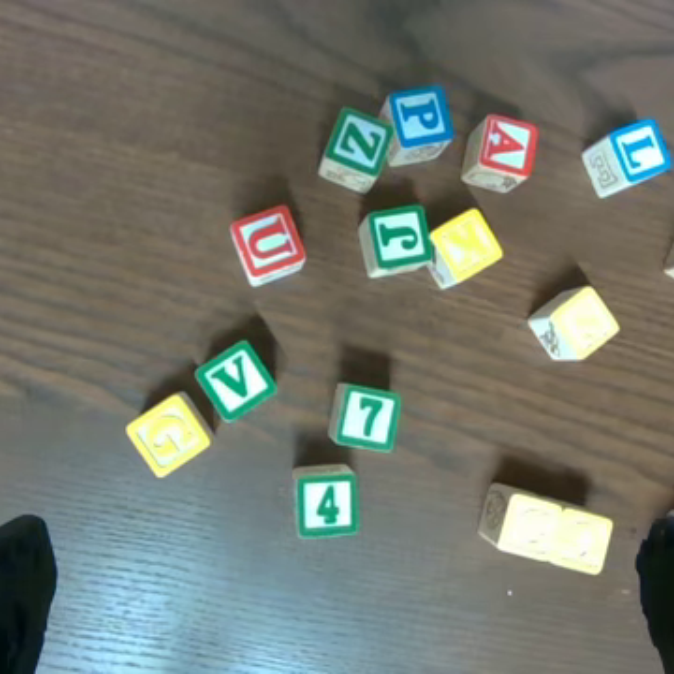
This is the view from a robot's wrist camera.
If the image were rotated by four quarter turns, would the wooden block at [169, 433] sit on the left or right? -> Left
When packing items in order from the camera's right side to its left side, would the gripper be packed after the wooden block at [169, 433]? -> No
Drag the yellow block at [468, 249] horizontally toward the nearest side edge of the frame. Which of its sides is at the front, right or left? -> Right
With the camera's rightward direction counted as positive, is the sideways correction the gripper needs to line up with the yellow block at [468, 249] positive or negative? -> Positive
